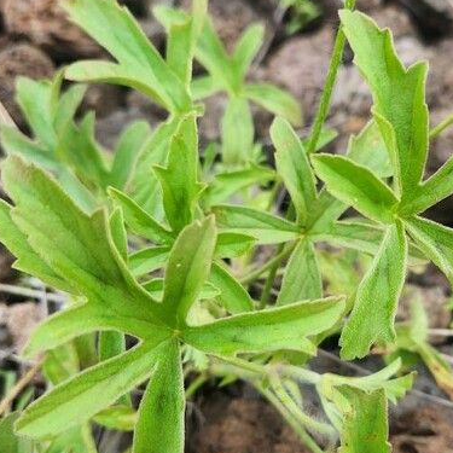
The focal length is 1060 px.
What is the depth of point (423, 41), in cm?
30.6
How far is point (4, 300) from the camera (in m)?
0.263
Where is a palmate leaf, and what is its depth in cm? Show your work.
Pixel: (393, 97)
Edges: (359, 12), (417, 191)
Size in pixels = sqrt((417 - 359)^2 + (191 - 12)^2) = 188 px
True size ≈ 3.4 cm
Depth = focal length * true size / size in pixels = 1060 * 3.4 / 188 = 19.2 cm
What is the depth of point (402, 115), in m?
0.191
